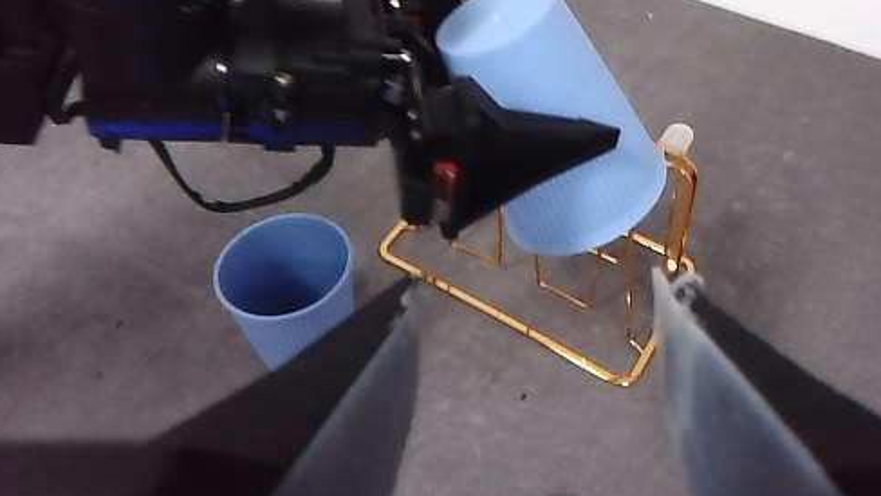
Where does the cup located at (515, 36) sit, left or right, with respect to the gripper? Left.
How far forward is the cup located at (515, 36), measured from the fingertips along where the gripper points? Approx. 204 mm.
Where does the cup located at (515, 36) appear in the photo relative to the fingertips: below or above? Above.
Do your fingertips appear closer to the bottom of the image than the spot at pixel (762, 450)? No.
